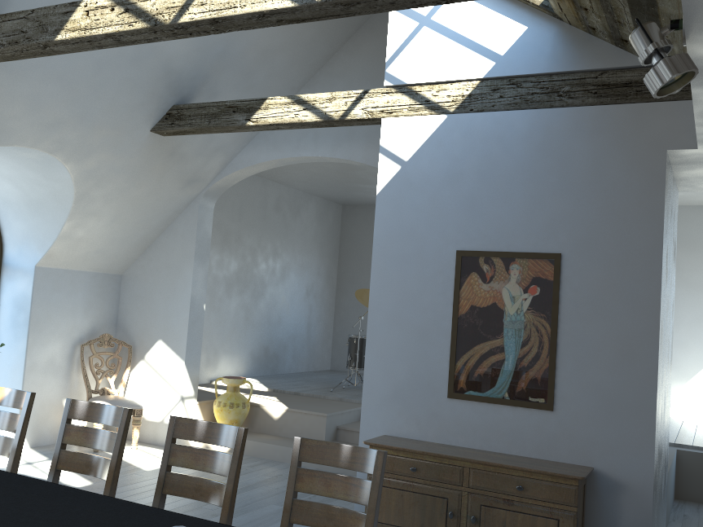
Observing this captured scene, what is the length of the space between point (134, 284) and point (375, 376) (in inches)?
154

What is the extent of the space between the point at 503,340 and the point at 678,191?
7.15 ft

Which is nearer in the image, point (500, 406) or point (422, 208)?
point (500, 406)

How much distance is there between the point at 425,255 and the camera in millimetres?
5273

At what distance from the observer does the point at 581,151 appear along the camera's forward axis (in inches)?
190

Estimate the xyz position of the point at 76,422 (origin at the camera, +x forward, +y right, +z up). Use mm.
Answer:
(7809, -2940, -1701)

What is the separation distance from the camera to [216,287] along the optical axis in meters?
9.85

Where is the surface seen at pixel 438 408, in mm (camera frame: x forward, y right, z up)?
(5124, 618, -1027)

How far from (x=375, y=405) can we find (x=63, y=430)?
2.22 m

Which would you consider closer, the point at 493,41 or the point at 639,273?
the point at 639,273

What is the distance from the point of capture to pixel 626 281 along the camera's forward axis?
4.63m

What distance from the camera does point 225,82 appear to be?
6679mm

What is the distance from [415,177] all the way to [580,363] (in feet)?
5.82

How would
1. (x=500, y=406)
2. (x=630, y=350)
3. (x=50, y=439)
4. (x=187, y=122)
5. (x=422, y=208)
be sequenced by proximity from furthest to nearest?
1. (x=50, y=439)
2. (x=187, y=122)
3. (x=422, y=208)
4. (x=500, y=406)
5. (x=630, y=350)

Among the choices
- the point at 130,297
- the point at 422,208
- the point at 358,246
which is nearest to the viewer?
the point at 422,208

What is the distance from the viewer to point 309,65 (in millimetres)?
7183

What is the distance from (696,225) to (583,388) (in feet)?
22.1

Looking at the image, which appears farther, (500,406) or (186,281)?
(186,281)

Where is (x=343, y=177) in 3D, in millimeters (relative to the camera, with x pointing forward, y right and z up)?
(10240, -115, 1215)

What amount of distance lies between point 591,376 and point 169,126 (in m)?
4.19

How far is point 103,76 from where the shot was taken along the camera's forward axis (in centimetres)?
580

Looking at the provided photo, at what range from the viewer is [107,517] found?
2827mm

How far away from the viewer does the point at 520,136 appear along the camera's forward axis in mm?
5024
